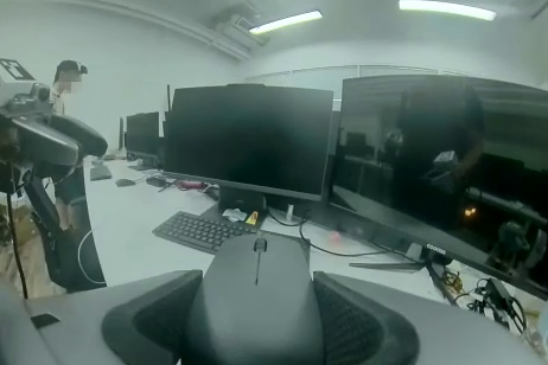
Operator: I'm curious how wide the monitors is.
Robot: 0.332 m
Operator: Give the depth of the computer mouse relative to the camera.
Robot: 0.073 m
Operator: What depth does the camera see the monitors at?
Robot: 0.531 m
